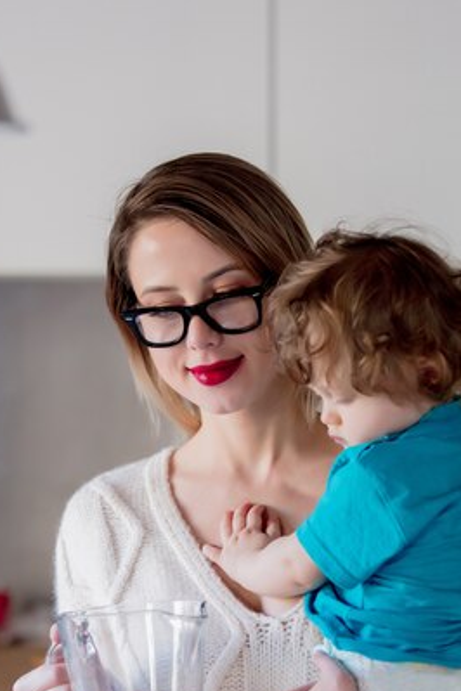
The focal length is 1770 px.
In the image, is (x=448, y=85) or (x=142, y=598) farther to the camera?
(x=448, y=85)

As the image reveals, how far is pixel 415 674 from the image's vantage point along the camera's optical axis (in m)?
1.31

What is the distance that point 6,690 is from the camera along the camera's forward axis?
2.64m

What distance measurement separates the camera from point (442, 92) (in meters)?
2.91

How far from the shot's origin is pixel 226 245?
4.72 feet

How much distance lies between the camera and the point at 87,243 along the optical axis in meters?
2.84

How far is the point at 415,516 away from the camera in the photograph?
1.27 metres

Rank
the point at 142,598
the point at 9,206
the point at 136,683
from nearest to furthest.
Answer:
1. the point at 136,683
2. the point at 142,598
3. the point at 9,206

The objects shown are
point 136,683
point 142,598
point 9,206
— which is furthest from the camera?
point 9,206

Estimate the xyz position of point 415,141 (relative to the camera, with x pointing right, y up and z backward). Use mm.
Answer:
(303, 336, -2908)

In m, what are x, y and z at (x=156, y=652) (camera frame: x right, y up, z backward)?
(-0.05, -0.22, -1.25)

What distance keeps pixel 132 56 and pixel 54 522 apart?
2.87 feet

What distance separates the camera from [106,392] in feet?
10.5

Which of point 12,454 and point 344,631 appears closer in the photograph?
point 344,631

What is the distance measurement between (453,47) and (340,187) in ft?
0.99

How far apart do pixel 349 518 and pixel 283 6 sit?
5.72 feet

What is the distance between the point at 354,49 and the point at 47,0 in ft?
1.65

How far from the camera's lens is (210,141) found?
286cm

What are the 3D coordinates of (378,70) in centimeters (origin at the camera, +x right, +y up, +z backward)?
(24, 45, -290)

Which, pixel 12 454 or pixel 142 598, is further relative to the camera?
pixel 12 454

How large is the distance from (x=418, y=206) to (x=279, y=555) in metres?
1.64

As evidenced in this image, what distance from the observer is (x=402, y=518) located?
4.14ft

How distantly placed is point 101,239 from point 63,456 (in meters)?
0.53
